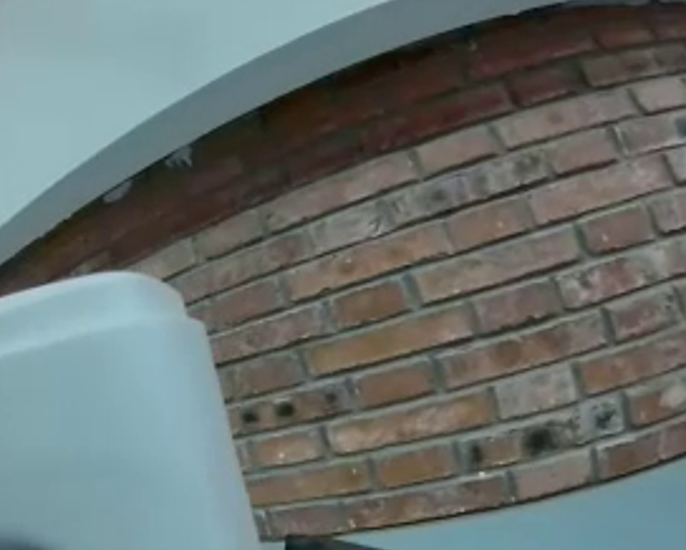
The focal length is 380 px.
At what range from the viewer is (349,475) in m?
0.503

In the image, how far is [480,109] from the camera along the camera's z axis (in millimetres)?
559

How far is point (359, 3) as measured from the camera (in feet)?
1.530

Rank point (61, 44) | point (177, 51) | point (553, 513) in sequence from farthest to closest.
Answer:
point (61, 44), point (177, 51), point (553, 513)

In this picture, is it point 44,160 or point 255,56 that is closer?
point 255,56

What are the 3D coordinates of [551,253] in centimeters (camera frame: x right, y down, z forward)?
(28.0, -3.5, 51.3)

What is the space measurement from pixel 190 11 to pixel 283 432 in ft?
2.174

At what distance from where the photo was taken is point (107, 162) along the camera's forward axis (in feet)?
1.764

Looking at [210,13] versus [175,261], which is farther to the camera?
[175,261]

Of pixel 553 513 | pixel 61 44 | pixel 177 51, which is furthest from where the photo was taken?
pixel 61 44

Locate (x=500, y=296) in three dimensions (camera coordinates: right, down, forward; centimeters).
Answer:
(21.1, 2.4, 51.5)

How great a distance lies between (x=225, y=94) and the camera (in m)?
0.521

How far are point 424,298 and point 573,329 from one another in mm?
204

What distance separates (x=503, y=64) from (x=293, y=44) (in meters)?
0.312

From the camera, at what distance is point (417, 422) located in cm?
50.3

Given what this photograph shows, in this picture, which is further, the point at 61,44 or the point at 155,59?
the point at 61,44

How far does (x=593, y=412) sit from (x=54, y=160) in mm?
898

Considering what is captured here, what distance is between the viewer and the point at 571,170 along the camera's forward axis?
20.69 inches

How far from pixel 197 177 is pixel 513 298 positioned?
520mm

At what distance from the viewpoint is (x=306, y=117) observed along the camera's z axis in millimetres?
603

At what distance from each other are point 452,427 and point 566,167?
38.9cm

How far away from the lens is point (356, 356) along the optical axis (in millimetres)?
532

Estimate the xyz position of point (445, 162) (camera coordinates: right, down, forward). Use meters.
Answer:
(0.146, -0.159, 0.556)
